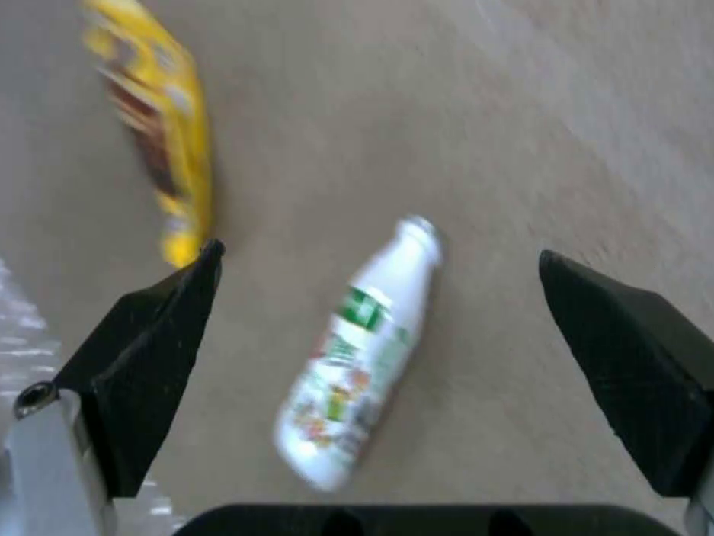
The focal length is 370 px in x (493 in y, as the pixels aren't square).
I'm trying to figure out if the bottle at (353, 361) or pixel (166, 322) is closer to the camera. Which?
Pixel (166, 322).
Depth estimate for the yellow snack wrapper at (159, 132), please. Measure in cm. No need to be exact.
25 cm.
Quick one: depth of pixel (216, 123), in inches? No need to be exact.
11 in.
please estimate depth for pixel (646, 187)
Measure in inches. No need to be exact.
10 in.
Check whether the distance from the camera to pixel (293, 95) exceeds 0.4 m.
No.
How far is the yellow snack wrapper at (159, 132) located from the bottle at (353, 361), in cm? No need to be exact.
17 cm.
